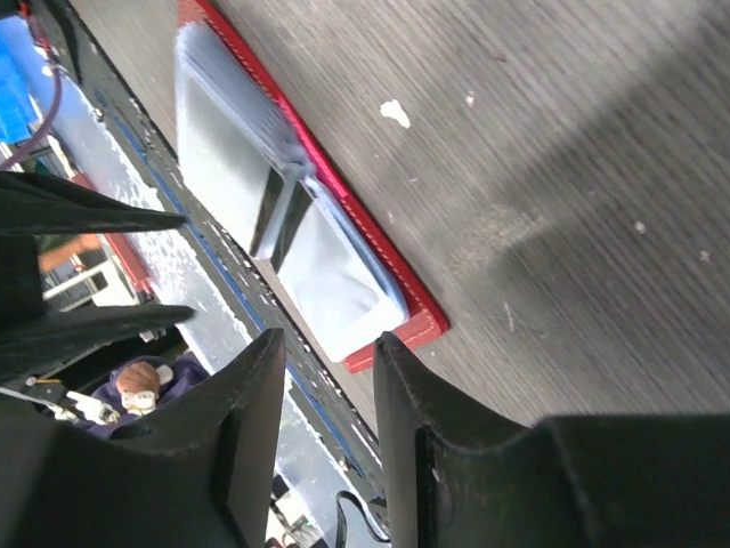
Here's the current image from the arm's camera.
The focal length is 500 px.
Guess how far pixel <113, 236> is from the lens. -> About 74.1 centimetres.
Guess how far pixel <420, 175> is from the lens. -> About 14.0 centimetres.
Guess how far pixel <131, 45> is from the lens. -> About 27.5 centimetres.
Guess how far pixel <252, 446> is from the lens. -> About 8.8 centimetres.
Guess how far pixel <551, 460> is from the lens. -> About 3.5 centimetres.
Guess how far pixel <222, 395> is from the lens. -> About 9.0 centimetres.
